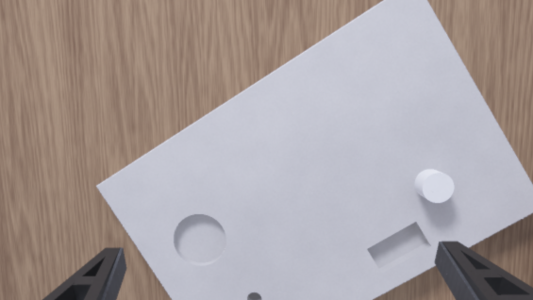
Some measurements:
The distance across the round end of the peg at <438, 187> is 1.3 centimetres.
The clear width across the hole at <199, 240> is 2.6 centimetres.
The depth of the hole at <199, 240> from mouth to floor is 0.4 centimetres.
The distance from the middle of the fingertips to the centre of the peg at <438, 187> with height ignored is 7.1 centimetres.
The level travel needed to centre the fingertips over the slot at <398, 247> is 6.2 centimetres.
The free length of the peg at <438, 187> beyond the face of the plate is 1.1 centimetres.
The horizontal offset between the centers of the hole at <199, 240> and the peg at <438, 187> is 11.1 centimetres.
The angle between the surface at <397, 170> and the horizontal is 0°.
